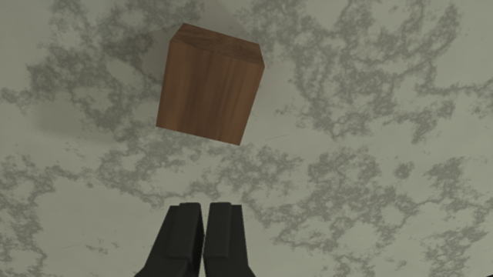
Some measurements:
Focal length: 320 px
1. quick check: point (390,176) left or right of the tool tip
right
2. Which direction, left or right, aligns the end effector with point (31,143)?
left
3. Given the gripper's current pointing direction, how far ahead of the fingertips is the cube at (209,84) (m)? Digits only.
0.088
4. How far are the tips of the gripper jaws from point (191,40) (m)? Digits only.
0.106
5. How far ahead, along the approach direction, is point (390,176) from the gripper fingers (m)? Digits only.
0.138
